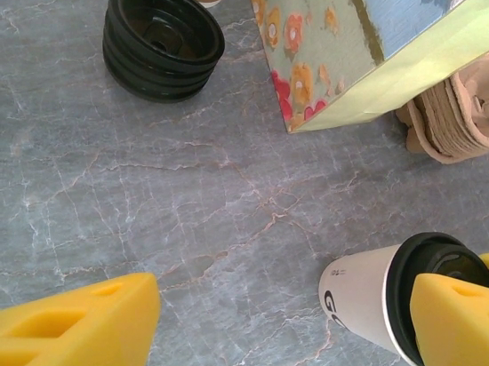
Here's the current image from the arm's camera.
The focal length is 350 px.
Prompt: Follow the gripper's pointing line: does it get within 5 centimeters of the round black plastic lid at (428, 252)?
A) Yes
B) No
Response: B)

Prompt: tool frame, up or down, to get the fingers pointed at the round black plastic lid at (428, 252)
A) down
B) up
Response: A)

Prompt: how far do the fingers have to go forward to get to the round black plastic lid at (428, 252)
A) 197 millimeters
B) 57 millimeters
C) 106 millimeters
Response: C)

